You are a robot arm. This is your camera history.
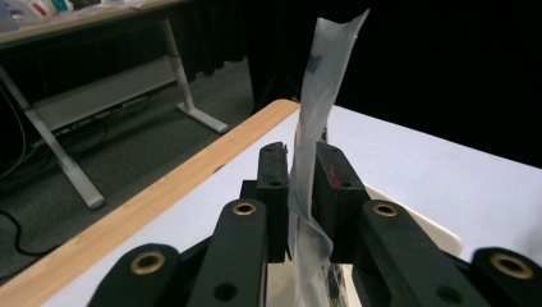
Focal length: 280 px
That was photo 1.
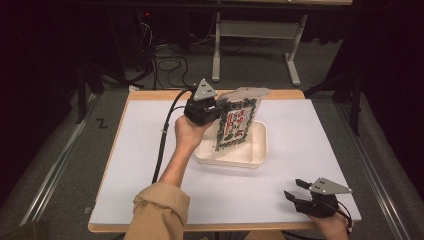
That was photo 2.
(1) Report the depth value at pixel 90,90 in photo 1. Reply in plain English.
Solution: Approximately 1.42m.
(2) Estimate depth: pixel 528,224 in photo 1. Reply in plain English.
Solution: 0.33m from the camera.
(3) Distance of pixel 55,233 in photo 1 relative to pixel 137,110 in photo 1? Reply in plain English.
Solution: Estimated: 1.01m.
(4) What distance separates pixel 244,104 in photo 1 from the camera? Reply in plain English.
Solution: Depth: 1.95m.
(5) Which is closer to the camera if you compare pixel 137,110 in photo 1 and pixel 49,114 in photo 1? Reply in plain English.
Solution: Pixel 49,114 in photo 1, it seems.
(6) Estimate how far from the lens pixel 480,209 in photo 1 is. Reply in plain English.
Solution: That's 0.36m.
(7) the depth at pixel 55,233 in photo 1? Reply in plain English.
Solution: I'd estimate 1.19m.
